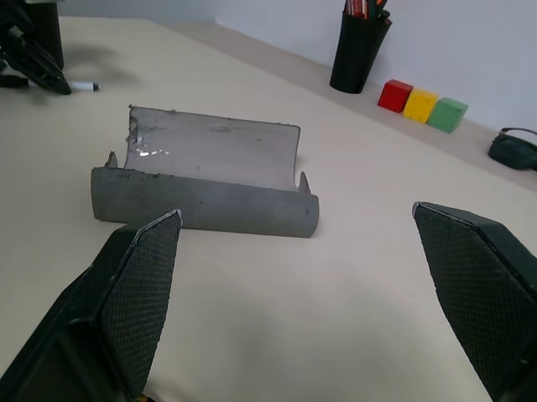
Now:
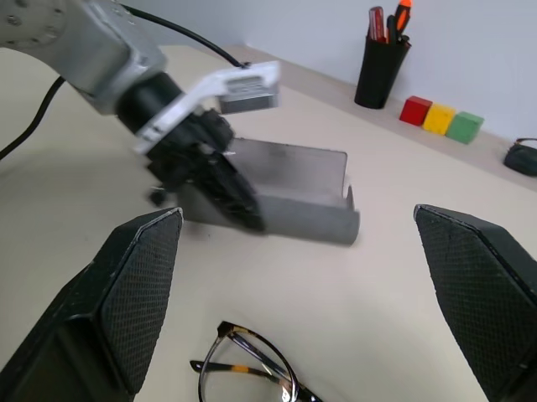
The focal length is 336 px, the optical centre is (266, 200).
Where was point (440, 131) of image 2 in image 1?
[421, 119]
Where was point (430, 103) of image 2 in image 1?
[410, 87]
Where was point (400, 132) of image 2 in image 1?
[379, 119]
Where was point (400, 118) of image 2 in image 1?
[379, 104]
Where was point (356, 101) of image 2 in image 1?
[331, 85]
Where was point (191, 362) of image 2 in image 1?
out of view
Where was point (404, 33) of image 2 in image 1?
[384, 8]
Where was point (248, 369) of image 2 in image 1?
out of view
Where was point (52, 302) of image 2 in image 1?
on the gripper
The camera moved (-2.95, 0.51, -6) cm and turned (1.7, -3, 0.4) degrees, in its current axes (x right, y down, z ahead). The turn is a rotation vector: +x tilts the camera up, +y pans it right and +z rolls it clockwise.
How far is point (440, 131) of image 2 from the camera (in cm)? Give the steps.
Match in image 1: (421, 119)
Lens distortion: small
Without the rotation = (421, 119) rotated by (-1.7, 3, -0.4) degrees = (441, 126)
Parallax in y = 126 - 131 = -5 px, too small to triangulate
Depth by eye ≈ 57.9 cm
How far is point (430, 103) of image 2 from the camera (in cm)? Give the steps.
Match in image 1: (410, 87)
Lens distortion: small
Without the rotation = (410, 87) rotated by (-1.7, 3, -0.4) degrees = (429, 94)
Parallax in y = 94 - 103 = -9 px, too small to triangulate
Depth by eye ≈ 59.3 cm
